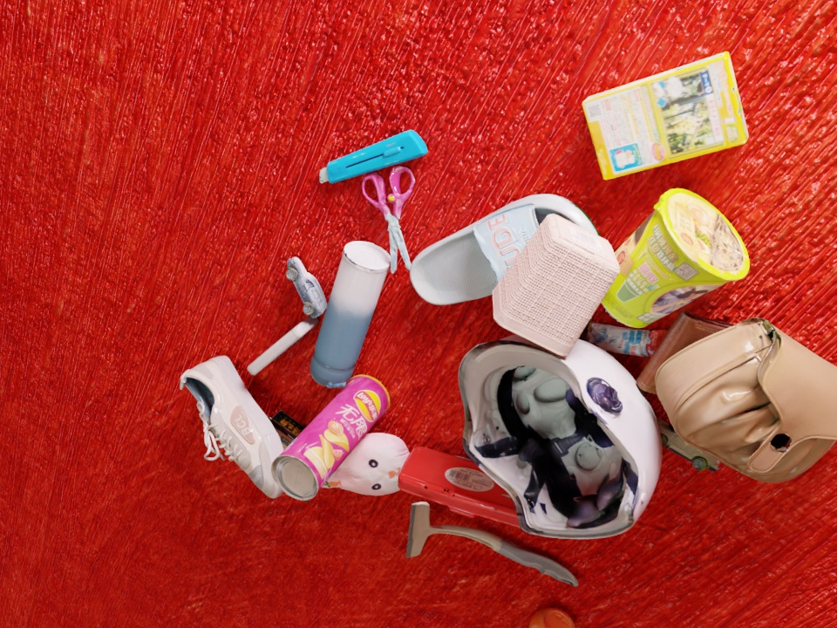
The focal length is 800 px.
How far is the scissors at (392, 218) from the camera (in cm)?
99.7
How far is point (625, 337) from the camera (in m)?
0.913
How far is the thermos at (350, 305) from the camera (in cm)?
108.3
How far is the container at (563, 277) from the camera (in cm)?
84.0
